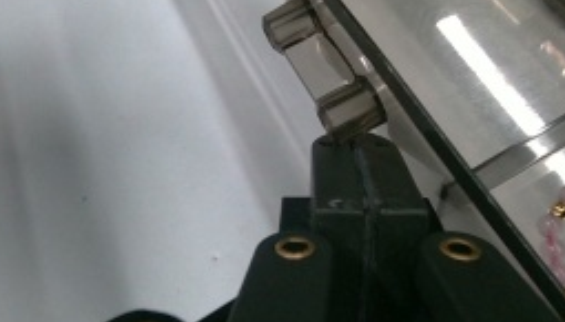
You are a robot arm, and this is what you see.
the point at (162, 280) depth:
13.3cm
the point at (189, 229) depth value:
13.8cm
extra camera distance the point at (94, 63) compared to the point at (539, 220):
5.9cm
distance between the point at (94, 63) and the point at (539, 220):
14.9cm
